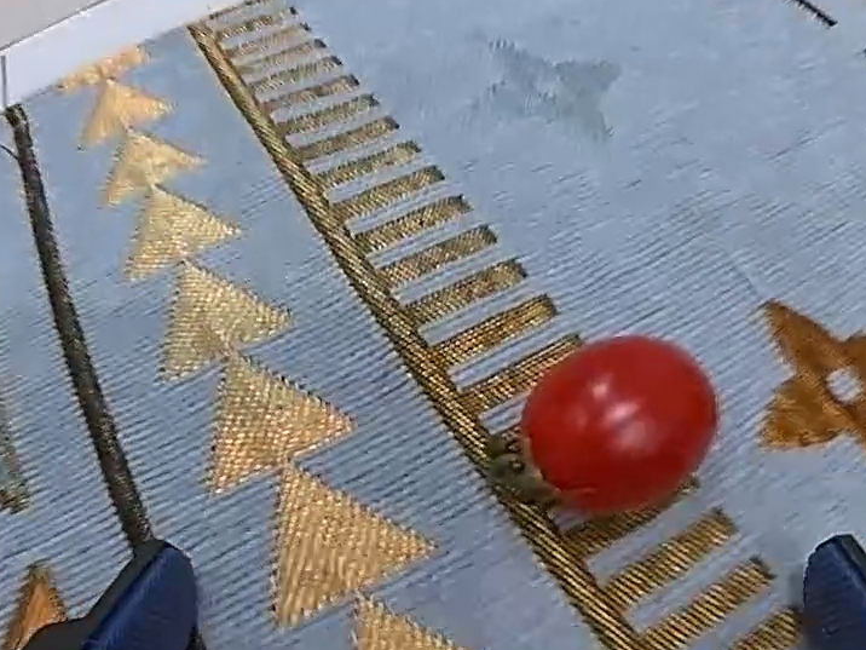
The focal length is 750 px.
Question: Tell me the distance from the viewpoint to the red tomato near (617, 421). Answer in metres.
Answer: About 0.108 m

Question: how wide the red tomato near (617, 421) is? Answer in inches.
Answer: About 1.2 in

